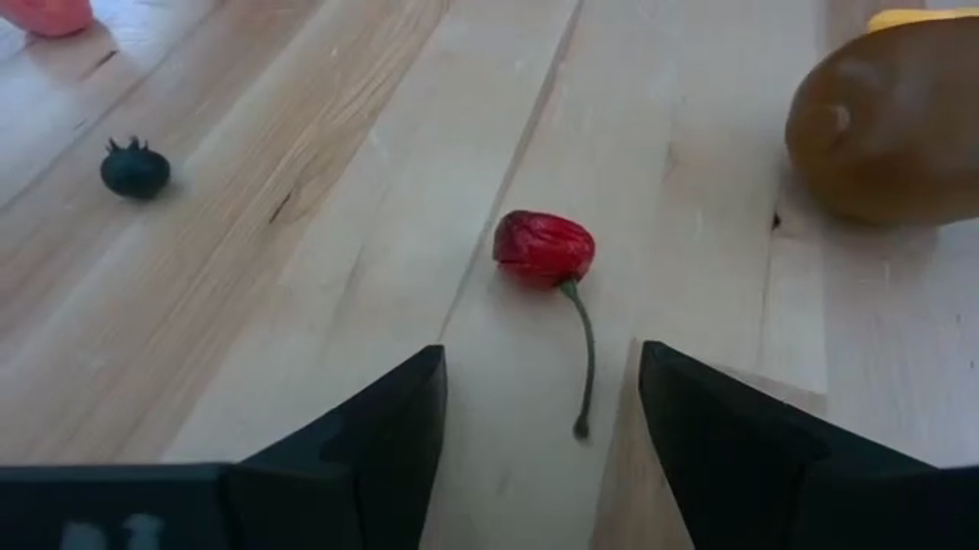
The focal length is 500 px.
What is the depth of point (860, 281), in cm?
13.2
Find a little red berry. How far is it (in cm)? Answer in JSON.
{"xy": [545, 246], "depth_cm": 11.1}
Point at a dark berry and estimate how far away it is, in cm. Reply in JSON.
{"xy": [136, 168], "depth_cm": 12.6}
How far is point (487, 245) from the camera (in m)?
0.131
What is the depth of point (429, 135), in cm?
15.1
